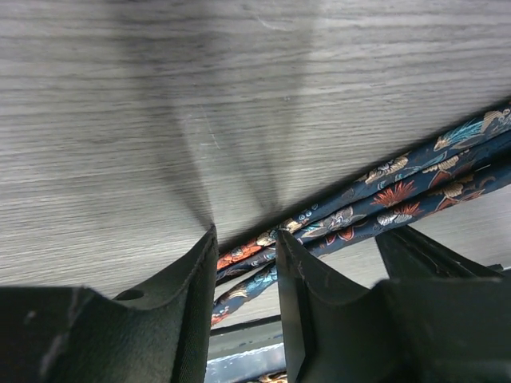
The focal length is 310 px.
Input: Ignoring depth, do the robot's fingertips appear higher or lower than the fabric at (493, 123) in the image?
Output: Lower.
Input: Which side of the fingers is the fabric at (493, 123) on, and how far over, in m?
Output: Right: 0.100 m.
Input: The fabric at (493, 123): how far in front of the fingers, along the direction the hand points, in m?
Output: 0.021 m.
